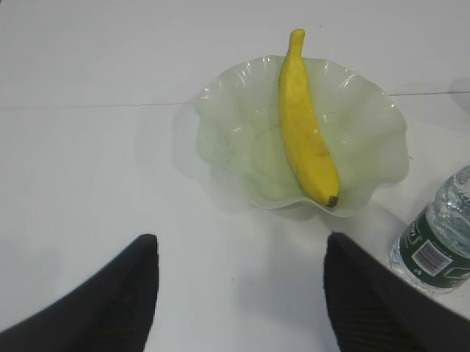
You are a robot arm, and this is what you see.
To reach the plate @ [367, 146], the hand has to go right.
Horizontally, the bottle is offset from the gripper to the right.
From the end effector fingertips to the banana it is 0.281 meters.
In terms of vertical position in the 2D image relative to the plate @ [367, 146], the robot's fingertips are further down.
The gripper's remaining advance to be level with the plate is 0.272 meters.
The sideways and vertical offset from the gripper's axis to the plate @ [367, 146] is 0.139 meters to the right and 0.050 meters down.
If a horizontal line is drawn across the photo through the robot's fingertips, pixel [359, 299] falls below it.
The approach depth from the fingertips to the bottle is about 0.120 meters.
